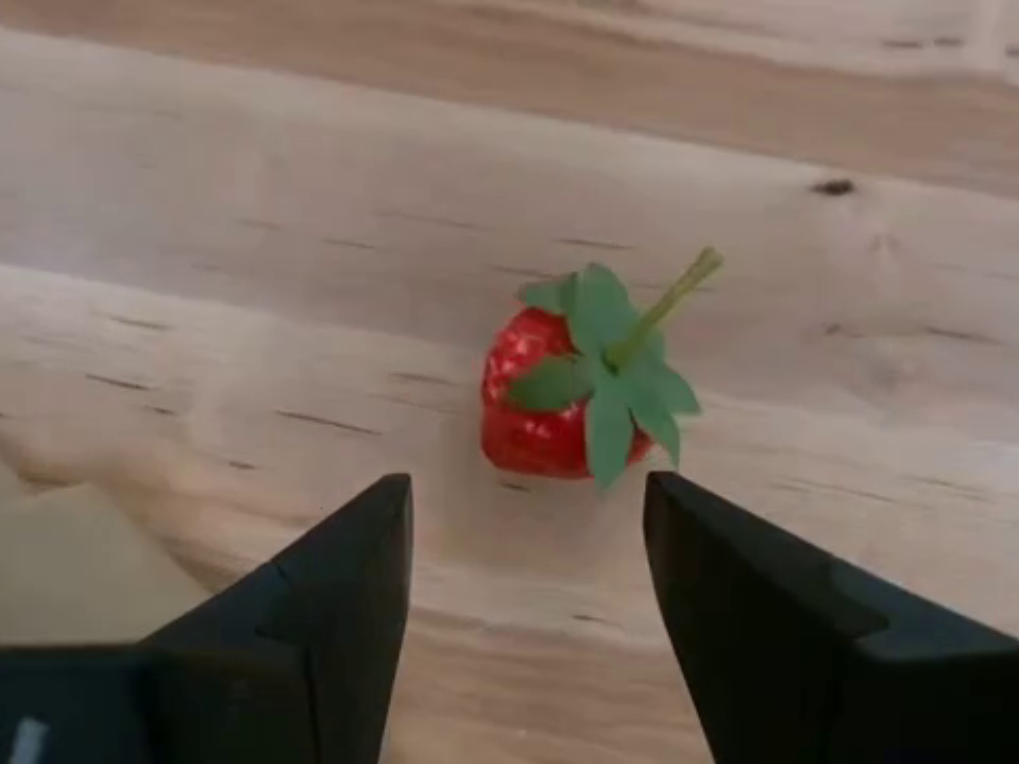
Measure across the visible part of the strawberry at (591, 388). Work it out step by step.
Physical size ≈ 3.5 cm
Opposite edges: (579, 477), (609, 271)
Size in pixels = √((609 − 579)² + (477 − 271)²) = 208 px
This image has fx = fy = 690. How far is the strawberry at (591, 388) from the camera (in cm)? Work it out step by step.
Depth = focal length × physical size / size in pixels = 690 × 3.5 / 208 = 11.6 cm
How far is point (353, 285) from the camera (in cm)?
13.5
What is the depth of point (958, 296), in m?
0.128
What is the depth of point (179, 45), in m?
0.127
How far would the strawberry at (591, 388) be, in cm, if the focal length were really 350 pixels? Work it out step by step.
Depth = focal length × physical size / size in pixels = 350 × 3.5 / 208 = 5.9 cm
